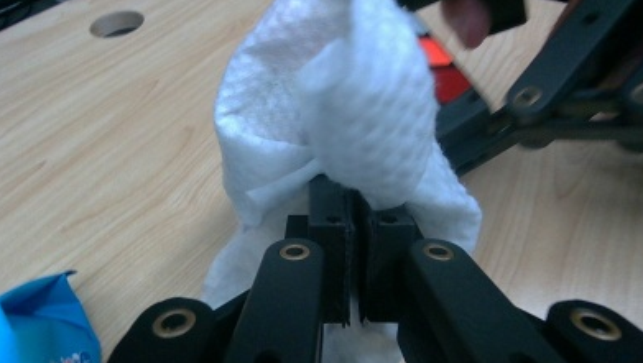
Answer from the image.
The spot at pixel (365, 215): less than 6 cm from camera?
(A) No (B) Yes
A
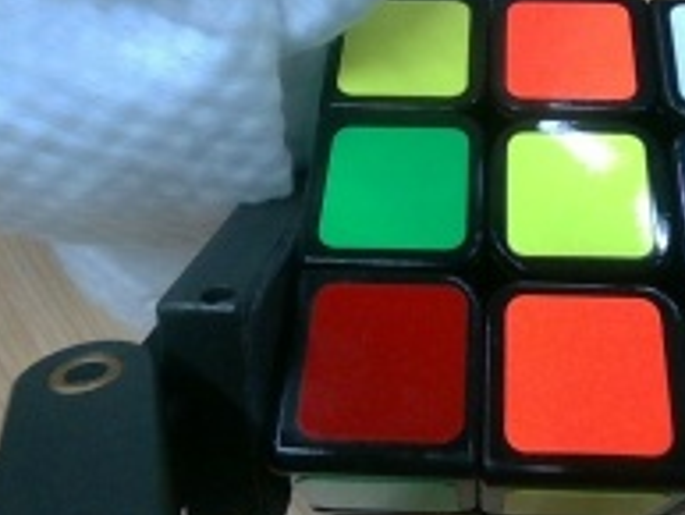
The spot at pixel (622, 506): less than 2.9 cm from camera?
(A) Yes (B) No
B
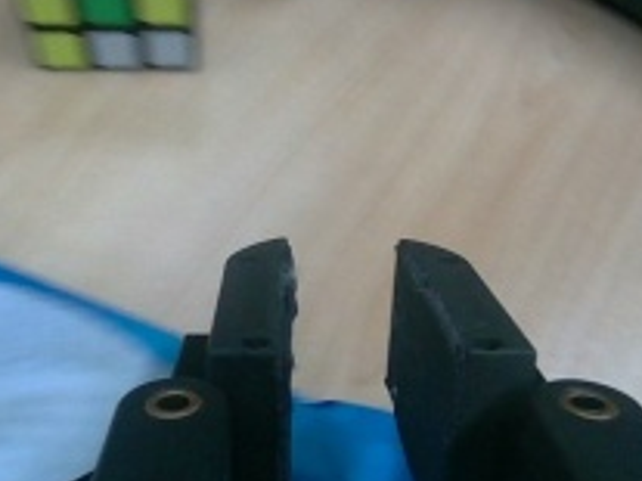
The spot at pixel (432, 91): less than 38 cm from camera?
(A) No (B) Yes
B
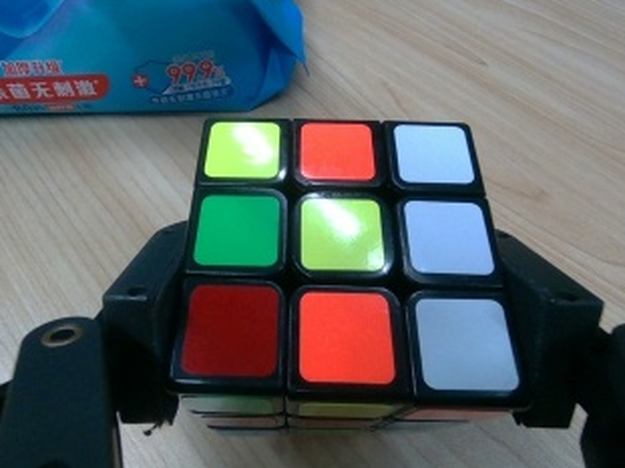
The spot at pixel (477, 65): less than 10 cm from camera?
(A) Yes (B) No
B
